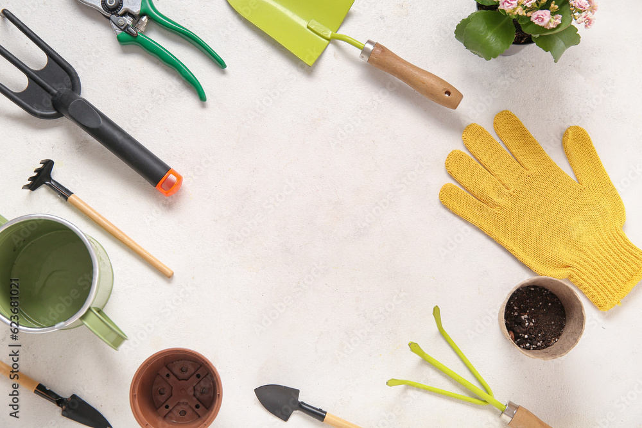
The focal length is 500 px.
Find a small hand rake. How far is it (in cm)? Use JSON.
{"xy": [90, 213], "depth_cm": 50.6}
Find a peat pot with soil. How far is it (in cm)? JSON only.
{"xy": [542, 317], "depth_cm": 50.9}
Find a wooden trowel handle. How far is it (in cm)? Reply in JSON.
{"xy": [413, 75], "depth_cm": 51.1}
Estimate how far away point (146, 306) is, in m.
0.519
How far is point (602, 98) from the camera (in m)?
0.544
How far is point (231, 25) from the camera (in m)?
0.534
